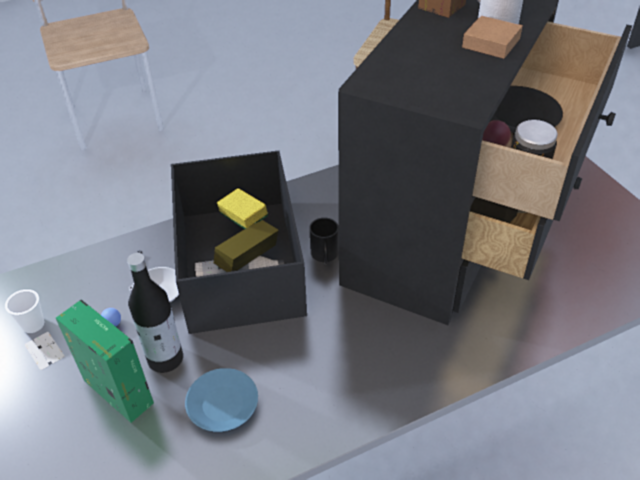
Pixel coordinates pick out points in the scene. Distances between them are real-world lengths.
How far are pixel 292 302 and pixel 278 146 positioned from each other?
76.77 inches

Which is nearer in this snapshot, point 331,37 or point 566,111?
point 566,111

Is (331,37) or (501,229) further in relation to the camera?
(331,37)

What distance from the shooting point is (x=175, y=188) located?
1.640m

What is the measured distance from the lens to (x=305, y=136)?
3.417 meters

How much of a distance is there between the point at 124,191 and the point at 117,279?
1600mm

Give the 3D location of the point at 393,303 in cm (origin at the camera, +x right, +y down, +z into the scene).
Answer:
(16.3, 14.1, 156.2)

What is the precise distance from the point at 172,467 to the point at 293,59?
2.985 meters

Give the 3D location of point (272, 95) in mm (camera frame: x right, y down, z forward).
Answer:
(-248, -753, 3675)

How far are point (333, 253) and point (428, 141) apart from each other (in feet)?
1.639

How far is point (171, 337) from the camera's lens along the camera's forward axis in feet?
4.585

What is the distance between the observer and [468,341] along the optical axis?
1.492 metres

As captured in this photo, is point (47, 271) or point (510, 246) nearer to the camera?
point (510, 246)

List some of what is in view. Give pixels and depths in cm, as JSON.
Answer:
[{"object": "block", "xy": [245, 246], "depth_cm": 153.9}, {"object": "card", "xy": [44, 350], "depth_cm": 149.9}]

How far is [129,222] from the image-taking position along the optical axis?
9.883 feet

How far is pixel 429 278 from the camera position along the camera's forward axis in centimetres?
145.3

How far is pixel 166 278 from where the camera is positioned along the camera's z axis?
5.327ft

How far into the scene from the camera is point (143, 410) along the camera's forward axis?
138.4 centimetres
